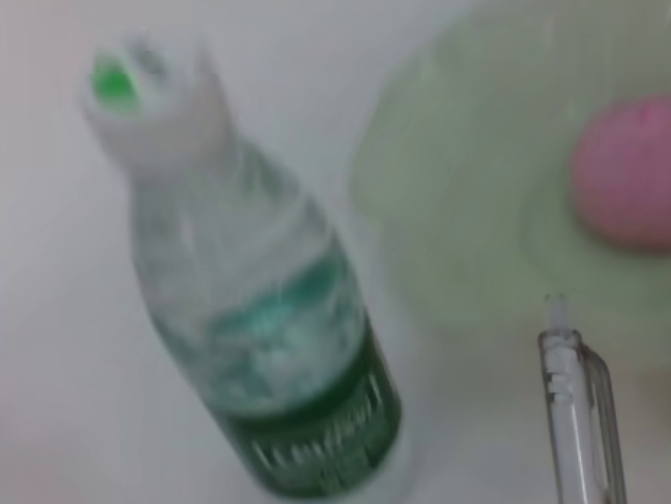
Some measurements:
Input: Work out whether pixel x=506, y=310 or pixel x=65, y=280 is the more distant one.
A: pixel x=506, y=310
B: pixel x=65, y=280
Output: B: pixel x=65, y=280
Input: How far is pixel x=238, y=118 from where the picture was taken?
A: 55.9 cm
B: 103.2 cm
Output: A: 55.9 cm
Input: distance camera pixel x=481, y=271
A: 384.6 cm
B: 38.3 cm
C: 82.6 cm
D: 178.3 cm
Output: B: 38.3 cm
Input: Estimate how far from the lens pixel x=605, y=115 is.
A: 61.4 cm
B: 39.4 cm
C: 25.3 cm
D: 95.7 cm
Output: B: 39.4 cm
Input: How far into the scene is pixel x=184, y=293, counting from the camera?
A: 24.0 cm
B: 52.3 cm
Output: A: 24.0 cm
Input: I'd like the distance from the camera to pixel x=252, y=304.
A: 16.2 cm
B: 24.1 cm
Output: B: 24.1 cm
